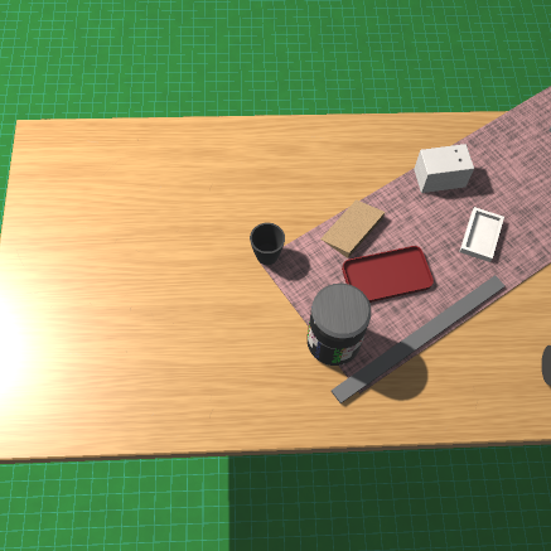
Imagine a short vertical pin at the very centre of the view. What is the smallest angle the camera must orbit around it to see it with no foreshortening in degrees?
63 degrees

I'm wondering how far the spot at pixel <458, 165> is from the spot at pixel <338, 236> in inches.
8.0 inches

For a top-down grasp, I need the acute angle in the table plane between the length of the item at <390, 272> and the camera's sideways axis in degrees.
14 degrees

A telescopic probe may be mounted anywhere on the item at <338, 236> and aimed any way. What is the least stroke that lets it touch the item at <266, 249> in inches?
2.6 inches

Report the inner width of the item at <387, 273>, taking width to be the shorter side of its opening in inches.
2.6 inches

